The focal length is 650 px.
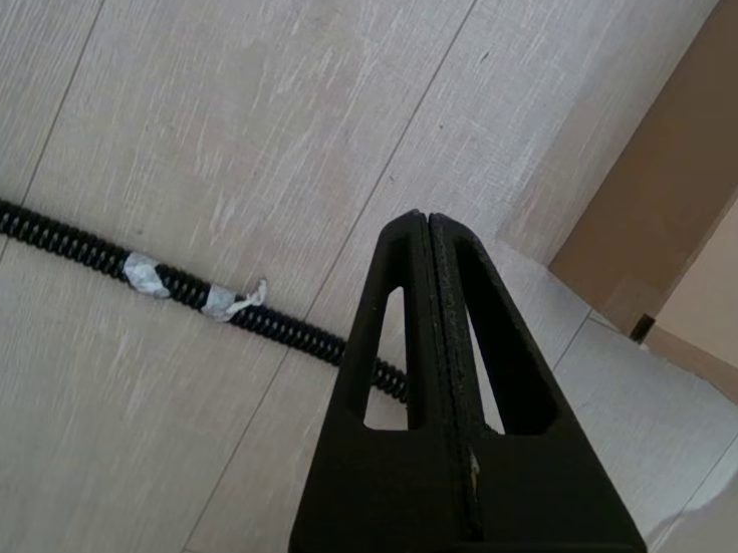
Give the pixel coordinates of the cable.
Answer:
(29, 231)

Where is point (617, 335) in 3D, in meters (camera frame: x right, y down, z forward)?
(0.196, 0.047, 0.514)

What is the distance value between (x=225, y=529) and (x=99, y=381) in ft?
0.537

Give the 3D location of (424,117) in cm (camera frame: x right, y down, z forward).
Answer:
(3.7, -10.9, 44.0)

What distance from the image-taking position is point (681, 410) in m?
0.548

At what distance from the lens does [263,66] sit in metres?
0.415

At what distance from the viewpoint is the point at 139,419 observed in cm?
48.9

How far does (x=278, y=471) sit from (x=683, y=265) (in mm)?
336

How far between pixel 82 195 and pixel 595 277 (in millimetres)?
351

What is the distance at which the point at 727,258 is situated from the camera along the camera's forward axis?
1.651 ft

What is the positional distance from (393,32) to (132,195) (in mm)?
204

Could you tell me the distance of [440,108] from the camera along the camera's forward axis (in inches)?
17.31

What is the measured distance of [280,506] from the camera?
20.88 inches

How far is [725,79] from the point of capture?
407 millimetres

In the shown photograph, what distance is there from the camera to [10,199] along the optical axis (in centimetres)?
42.3
